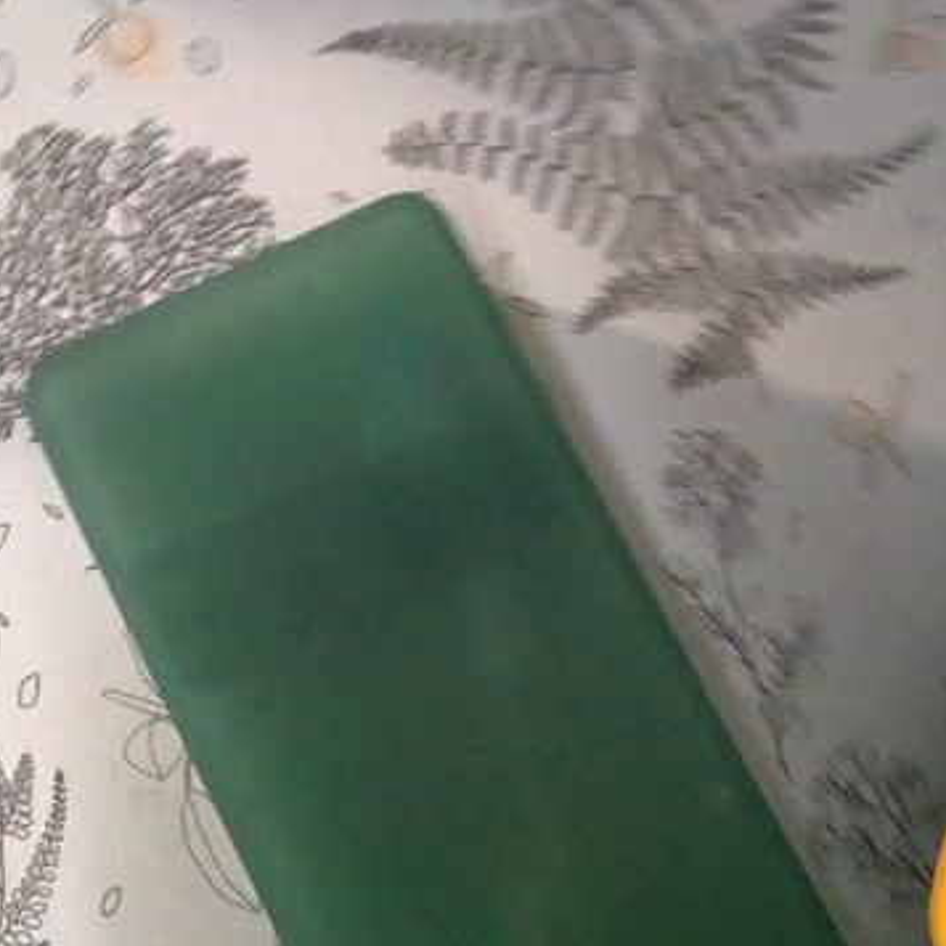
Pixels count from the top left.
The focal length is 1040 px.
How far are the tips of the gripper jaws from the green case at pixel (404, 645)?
The gap is 6.0 centimeters.

